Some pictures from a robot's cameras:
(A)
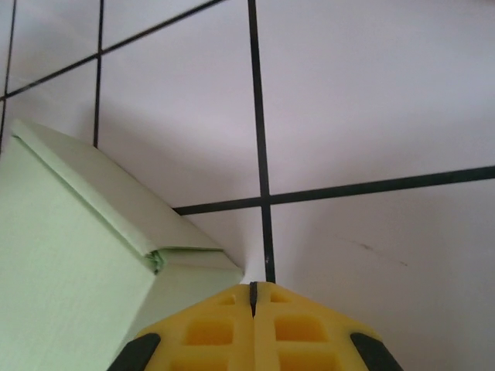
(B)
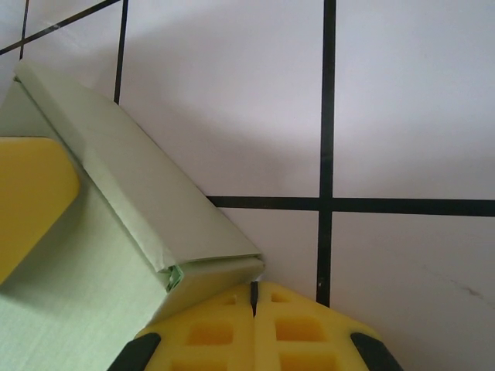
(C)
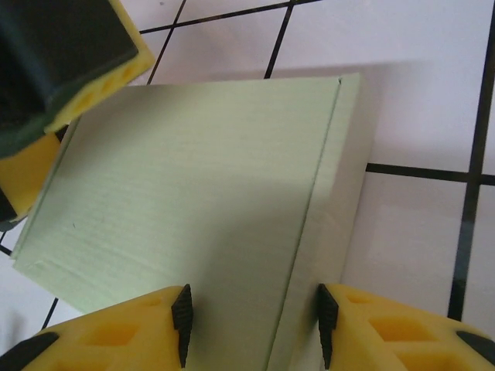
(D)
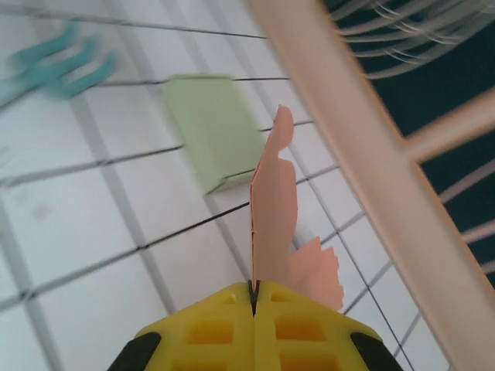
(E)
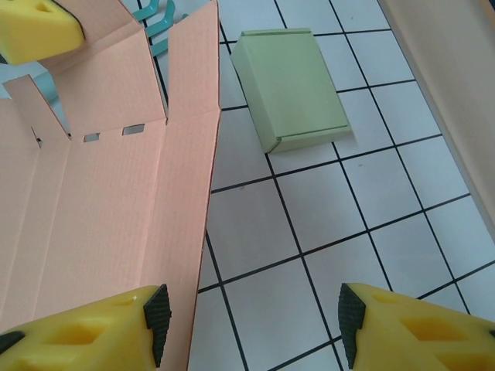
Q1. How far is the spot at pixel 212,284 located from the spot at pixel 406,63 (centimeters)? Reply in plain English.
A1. They're about 46.5 cm apart.

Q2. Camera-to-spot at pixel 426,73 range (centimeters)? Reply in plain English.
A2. Looks like 50.2 cm.

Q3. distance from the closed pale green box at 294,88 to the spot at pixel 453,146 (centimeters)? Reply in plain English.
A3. It's about 29.1 cm.

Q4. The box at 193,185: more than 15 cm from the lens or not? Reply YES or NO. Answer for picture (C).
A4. NO.

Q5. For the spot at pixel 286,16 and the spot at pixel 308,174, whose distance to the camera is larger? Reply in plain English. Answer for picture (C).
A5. The spot at pixel 286,16 is further away.

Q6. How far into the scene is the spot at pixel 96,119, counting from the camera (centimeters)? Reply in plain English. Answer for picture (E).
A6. Roughly 17.8 cm.

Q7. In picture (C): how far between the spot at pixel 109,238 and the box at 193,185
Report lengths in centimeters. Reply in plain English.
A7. Roughly 4.3 cm in a straight line.

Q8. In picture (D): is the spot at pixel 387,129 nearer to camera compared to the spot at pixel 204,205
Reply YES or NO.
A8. NO.

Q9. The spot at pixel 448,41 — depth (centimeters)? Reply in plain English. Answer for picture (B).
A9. I'd say 7.8 cm.

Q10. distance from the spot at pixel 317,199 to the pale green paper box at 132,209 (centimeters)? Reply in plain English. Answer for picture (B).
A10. It's about 5.2 cm.

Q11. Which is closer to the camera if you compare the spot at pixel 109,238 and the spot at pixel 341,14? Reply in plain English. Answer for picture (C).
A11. The spot at pixel 109,238 is in front.

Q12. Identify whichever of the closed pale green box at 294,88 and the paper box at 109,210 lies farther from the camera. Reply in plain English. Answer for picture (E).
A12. It would be the closed pale green box.

